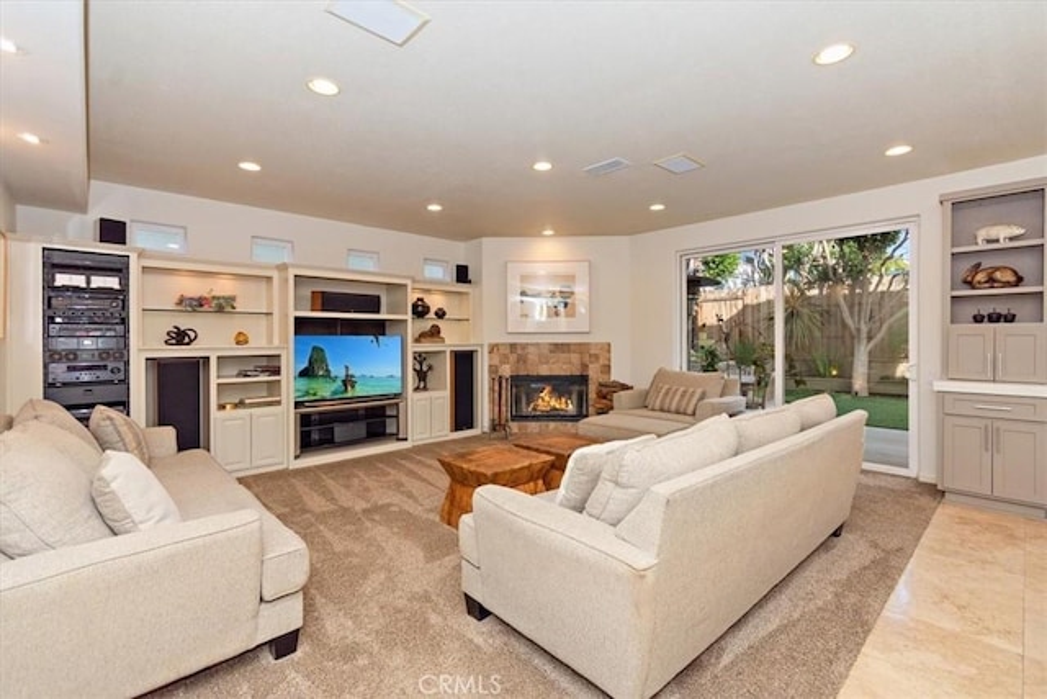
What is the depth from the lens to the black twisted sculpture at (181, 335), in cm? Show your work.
Opposite edges: (165, 333), (198, 338)
Real size parallel to the image plane ≈ 30.0 cm
Apparent size = √((198 − 165)² + (338 − 333)²) = 33 px
Focal length ≈ 500 px
Distance from the camera = focal length × real size / apparent size = 500 × 30.0 / 33 = 454.5 cm
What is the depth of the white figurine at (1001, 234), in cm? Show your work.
Opposite edges: (975, 236), (1026, 232)
Real size parallel to the image plane ≈ 39.4 cm
Apparent size = √((1026 − 975)² + (236 − 232)²) = 51 px
Distance from the camera = focal length × real size / apparent size = 500 × 39.4 / 51 = 386.3 cm
